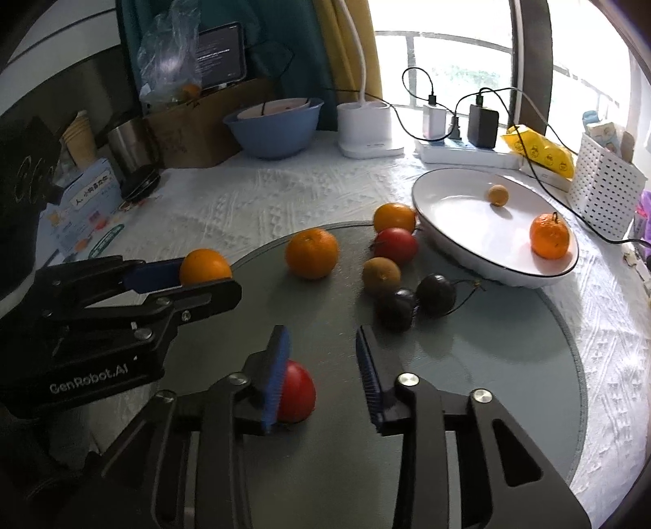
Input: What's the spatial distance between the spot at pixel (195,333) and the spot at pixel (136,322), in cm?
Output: The spot at pixel (136,322) lies at a distance from the spot at pixel (195,333) of about 9.3 cm.
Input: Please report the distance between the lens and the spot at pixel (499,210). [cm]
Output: The camera depth at the spot at pixel (499,210) is 21.6 cm.
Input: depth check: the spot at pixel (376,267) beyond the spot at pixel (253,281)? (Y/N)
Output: N
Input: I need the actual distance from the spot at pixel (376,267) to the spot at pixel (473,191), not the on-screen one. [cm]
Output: The direct distance between the spot at pixel (376,267) and the spot at pixel (473,191) works out to 17.7 cm.
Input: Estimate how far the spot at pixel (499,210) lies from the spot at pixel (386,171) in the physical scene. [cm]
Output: The distance of the spot at pixel (386,171) from the spot at pixel (499,210) is about 15.4 cm.
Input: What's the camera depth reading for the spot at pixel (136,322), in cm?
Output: Along the camera's viewing axis, the spot at pixel (136,322) is 7.9 cm out.
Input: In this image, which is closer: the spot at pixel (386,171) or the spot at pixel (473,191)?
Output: In this photo, of the spot at pixel (386,171) and the spot at pixel (473,191), the one closer to the camera is the spot at pixel (473,191).
